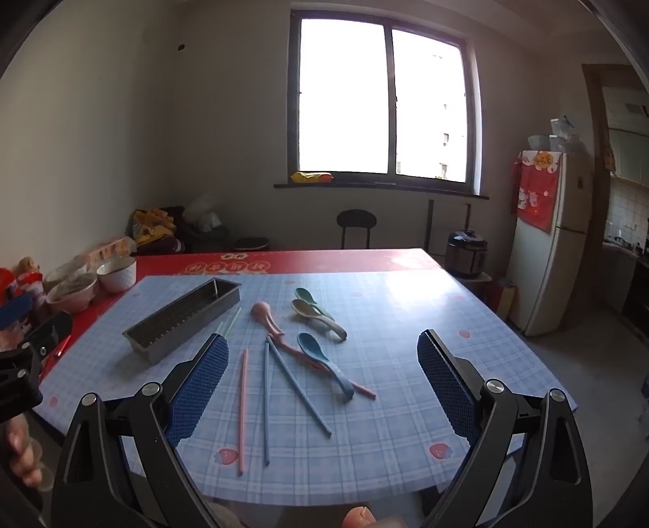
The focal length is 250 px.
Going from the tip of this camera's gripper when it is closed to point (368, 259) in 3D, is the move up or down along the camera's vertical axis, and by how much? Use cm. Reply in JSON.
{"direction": "up", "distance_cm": 7.2}

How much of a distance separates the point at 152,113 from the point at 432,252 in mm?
2145

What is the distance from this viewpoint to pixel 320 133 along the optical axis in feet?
4.944

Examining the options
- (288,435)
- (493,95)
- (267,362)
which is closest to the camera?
(288,435)

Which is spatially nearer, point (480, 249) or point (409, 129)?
point (480, 249)

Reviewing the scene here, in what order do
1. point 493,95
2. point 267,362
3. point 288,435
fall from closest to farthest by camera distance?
point 288,435, point 267,362, point 493,95

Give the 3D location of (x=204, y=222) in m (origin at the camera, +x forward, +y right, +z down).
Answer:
(1.307, -0.661, -0.270)

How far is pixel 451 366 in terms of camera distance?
0.077 m

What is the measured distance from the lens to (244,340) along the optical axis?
1.431 feet

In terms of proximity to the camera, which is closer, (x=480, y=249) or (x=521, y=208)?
(x=480, y=249)

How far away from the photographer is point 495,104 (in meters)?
1.253

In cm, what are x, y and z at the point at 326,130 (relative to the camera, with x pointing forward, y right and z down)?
(150.1, 4.4, -93.9)

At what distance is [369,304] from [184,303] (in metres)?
0.420

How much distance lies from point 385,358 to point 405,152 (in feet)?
5.345

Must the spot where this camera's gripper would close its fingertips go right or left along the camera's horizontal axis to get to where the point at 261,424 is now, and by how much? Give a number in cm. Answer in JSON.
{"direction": "left", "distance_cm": 7.6}

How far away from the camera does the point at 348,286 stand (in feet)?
2.105

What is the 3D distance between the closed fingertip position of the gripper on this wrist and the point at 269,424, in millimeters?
223

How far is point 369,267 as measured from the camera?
2.492ft

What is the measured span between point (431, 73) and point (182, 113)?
6.032 ft

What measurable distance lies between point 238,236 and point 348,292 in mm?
1177

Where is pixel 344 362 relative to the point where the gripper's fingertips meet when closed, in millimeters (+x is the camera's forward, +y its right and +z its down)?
(258, 38, 113)

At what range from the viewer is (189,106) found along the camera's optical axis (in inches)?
48.78

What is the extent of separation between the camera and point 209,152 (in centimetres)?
137.6

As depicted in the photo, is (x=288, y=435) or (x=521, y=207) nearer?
(x=288, y=435)

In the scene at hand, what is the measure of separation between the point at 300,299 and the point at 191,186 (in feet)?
4.459

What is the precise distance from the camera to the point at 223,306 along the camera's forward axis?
20.26 inches

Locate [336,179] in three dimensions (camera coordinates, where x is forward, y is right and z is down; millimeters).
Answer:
(1543, 105, -584)
